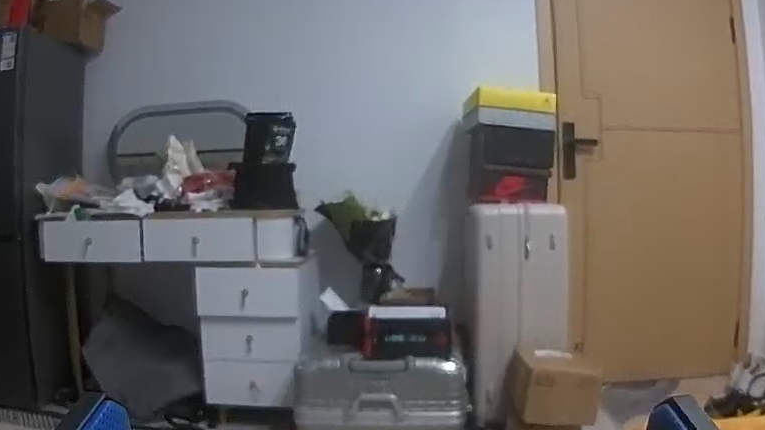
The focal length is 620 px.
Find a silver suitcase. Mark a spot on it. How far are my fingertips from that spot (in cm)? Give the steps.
Where the fingertips would meet: pixel (394, 386), depth ≈ 12.9 cm
Silver suitcase: pixel (352, 403), depth ≈ 155.5 cm
Ahead = object depth - fingertip depth = 155.5 - 12.9 = 142.6 cm
Right of the fingertips ≈ -9.6 cm
Down from the fingertips ≈ 45.0 cm
Distance = √(ahead² + right² + down²) = √(142.6² + (-9.6)² + 45.0²) = 149.8 cm
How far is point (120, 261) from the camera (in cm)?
185.9
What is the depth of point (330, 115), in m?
2.27
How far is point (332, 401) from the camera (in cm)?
156.3
